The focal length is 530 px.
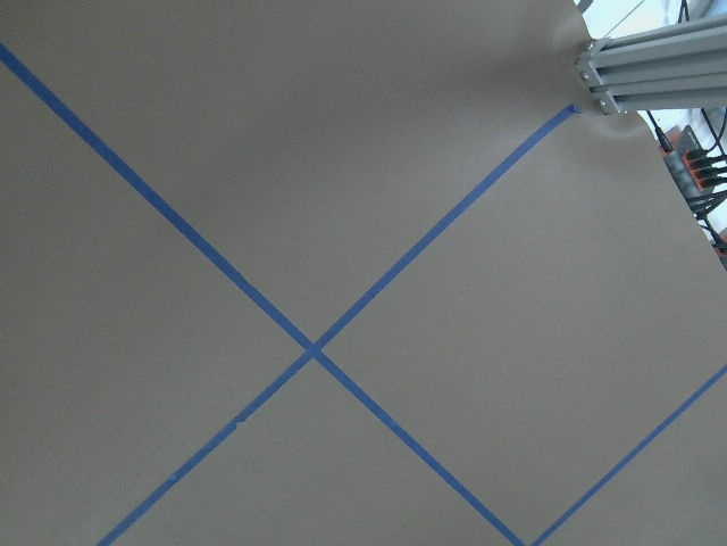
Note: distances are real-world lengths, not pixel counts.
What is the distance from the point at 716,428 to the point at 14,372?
79.9cm

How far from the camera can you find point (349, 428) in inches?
21.79

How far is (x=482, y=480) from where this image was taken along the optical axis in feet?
2.002

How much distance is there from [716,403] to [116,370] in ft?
2.298

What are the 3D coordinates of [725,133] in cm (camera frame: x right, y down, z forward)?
(46.1, -18.0, 66.8)

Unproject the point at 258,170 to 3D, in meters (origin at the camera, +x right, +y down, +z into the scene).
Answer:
(-0.093, -0.093, 0.467)

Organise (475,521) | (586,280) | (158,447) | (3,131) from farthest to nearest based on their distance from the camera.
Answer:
(475,521), (586,280), (158,447), (3,131)

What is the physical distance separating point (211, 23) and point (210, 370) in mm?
306

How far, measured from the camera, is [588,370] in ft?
1.986

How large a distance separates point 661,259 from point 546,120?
0.714ft

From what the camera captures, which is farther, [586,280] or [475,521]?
[475,521]

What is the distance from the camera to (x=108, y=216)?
449 millimetres

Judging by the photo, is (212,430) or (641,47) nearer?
(641,47)

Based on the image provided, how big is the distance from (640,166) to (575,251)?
11.0 centimetres

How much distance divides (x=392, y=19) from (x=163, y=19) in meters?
0.191

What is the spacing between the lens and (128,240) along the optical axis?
45.7 centimetres

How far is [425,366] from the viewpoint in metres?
0.556

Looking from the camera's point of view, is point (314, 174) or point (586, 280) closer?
point (314, 174)

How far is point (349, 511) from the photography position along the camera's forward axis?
22.81 inches

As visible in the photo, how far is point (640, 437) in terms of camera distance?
2.130ft

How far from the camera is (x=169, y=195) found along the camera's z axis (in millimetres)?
456

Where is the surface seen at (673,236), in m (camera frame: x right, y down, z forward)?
(0.343, -0.043, 0.584)

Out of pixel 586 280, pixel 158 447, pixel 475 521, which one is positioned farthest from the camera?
pixel 475 521
